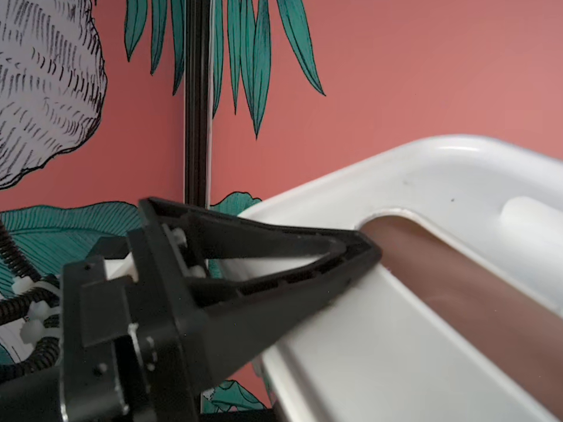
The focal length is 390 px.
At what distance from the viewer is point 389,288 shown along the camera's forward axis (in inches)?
5.43

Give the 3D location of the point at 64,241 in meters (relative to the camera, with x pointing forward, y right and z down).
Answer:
(0.600, -0.344, 0.047)

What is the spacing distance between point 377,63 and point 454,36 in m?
0.087

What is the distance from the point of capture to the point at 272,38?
0.618 metres

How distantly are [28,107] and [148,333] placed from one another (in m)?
0.561

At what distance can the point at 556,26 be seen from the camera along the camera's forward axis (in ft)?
1.301

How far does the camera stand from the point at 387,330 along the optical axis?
12.5cm

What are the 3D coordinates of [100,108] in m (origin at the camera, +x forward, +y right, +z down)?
(0.611, -0.279, -0.144)

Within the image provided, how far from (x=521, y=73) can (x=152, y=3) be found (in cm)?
52.0

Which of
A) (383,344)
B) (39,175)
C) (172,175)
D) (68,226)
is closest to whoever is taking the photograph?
(383,344)

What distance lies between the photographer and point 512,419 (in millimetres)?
95

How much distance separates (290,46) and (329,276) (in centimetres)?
52.5

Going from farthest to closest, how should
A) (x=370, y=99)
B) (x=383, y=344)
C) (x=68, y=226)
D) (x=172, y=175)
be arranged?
1. (x=172, y=175)
2. (x=68, y=226)
3. (x=370, y=99)
4. (x=383, y=344)

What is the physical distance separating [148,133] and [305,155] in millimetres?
277

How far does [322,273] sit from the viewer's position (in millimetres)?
133

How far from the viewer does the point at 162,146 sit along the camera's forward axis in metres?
0.698

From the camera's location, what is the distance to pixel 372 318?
129 mm

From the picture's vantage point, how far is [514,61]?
420 millimetres

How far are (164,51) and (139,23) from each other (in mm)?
53

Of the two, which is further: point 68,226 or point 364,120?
point 68,226

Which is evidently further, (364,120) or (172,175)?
(172,175)

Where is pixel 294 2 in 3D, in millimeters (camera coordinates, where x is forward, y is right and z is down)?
(588, 15, -264)

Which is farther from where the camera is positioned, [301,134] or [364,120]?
[301,134]
